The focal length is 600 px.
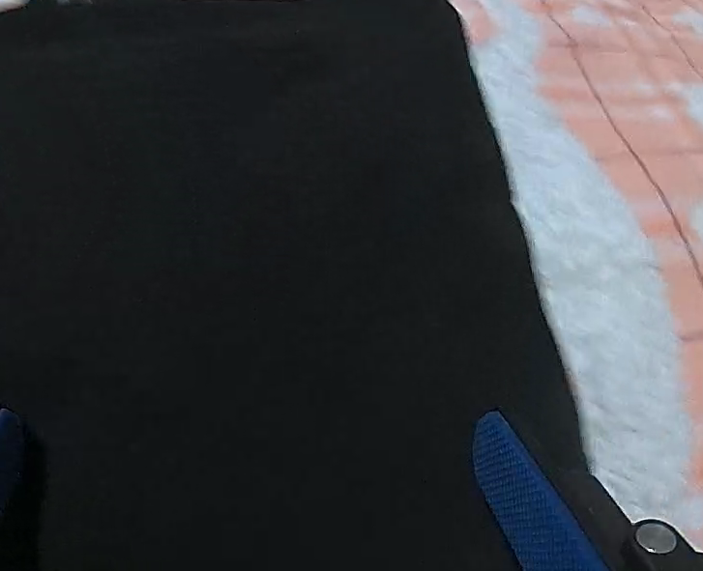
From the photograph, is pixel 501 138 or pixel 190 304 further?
pixel 501 138

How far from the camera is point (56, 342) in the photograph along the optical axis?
0.407 feet

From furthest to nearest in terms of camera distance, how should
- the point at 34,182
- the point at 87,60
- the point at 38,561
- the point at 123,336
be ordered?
the point at 87,60, the point at 34,182, the point at 123,336, the point at 38,561

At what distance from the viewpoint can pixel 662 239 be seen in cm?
17.0

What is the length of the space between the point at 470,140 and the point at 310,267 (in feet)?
0.217

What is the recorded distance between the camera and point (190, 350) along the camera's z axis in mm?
127

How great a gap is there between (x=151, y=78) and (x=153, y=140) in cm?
3.4

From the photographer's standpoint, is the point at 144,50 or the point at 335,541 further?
the point at 144,50

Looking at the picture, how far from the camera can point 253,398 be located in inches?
4.80

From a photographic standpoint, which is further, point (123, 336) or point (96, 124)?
point (96, 124)

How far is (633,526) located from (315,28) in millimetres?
188

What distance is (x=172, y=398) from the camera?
0.395ft

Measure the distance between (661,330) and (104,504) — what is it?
0.146m

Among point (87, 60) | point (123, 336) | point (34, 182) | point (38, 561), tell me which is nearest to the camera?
point (38, 561)

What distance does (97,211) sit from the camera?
0.148m

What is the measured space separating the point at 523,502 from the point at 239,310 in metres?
0.075

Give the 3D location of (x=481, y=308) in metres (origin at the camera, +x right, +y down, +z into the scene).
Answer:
(0.031, 0.006, 0.137)

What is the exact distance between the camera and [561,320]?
0.495 feet

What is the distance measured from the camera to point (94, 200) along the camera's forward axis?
0.150 meters

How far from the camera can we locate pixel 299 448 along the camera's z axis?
0.384 feet

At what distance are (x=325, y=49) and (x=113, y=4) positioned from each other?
3.81 inches

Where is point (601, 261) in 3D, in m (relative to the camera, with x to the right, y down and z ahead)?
(0.074, -0.006, 0.163)

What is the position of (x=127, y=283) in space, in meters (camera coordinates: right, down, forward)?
(-0.054, 0.000, 0.135)
